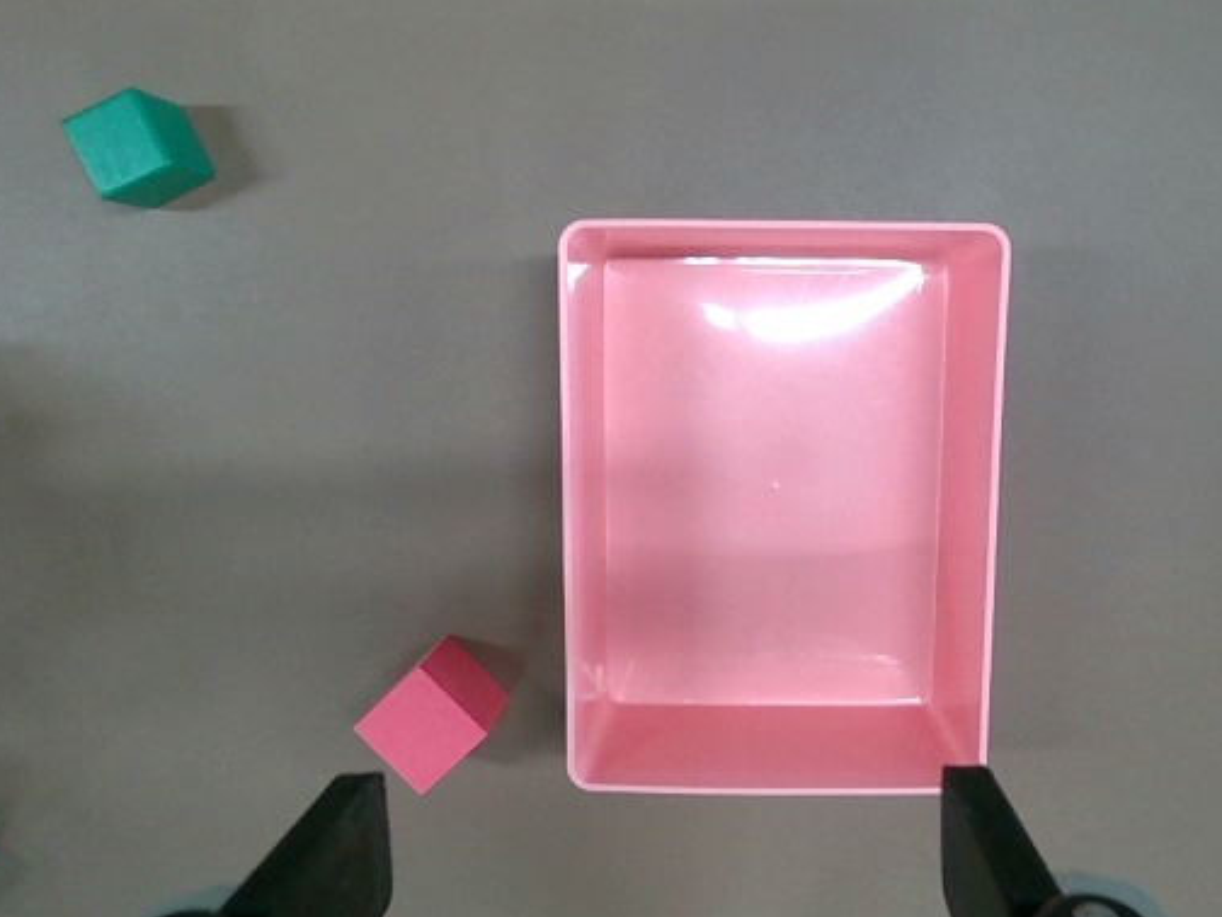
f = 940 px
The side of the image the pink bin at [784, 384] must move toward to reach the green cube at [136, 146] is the left.
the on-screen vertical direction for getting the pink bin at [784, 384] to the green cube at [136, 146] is up
